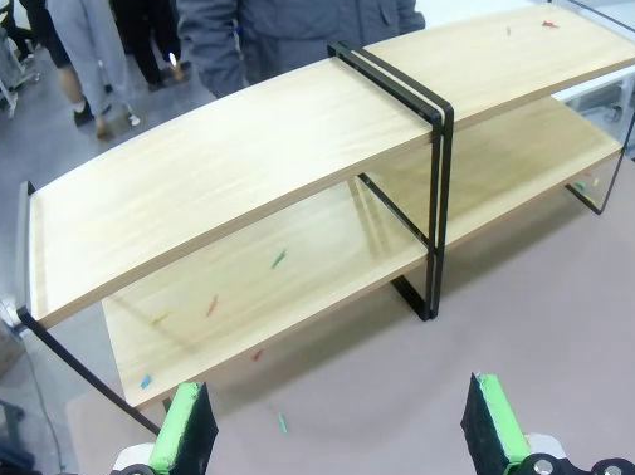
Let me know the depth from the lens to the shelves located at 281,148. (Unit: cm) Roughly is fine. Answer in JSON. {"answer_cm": 42}
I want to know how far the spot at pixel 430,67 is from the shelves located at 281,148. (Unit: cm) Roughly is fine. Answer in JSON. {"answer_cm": 21}
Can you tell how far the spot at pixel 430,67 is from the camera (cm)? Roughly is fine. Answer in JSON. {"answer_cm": 49}
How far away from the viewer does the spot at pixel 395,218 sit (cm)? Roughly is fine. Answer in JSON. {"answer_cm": 59}
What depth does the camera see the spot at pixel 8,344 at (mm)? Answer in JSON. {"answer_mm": 1650}
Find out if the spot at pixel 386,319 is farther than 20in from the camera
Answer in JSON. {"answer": true}
